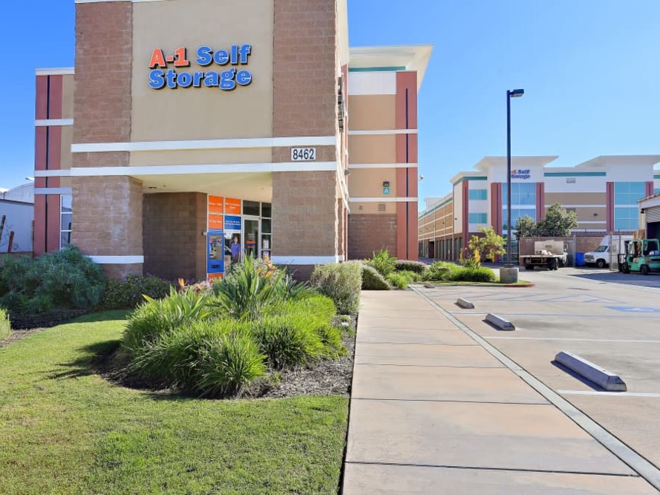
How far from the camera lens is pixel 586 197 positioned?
211ft

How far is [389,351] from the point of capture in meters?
6.82

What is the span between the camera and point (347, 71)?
27.3m

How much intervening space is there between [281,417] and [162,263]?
1480 centimetres

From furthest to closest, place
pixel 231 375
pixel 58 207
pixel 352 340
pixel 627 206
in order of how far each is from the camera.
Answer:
pixel 627 206
pixel 58 207
pixel 352 340
pixel 231 375

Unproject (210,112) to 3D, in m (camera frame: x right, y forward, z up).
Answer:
(-3.76, 13.05, 4.25)

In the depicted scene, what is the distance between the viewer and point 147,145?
43.0 ft

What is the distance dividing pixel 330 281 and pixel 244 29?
8.50 metres

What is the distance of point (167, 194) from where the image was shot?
57.3ft

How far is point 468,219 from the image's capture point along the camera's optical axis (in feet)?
213

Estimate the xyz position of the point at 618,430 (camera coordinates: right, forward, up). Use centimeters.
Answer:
(277, 390, -176)

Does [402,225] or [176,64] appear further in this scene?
[402,225]

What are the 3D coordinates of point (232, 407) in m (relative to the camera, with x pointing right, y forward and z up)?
(-1.02, 4.33, -1.67)

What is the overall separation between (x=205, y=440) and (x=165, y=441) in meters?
0.33

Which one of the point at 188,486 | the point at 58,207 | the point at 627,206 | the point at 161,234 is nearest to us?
the point at 188,486

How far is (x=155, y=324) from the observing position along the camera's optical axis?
6.24 meters

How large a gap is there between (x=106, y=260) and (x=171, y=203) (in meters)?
4.86

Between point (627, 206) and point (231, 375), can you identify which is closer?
point (231, 375)

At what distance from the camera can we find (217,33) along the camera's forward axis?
13.1 metres

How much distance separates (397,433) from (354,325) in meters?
5.22

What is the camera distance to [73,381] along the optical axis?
522 cm

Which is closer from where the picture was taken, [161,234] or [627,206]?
[161,234]

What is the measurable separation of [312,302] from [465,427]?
4967 mm
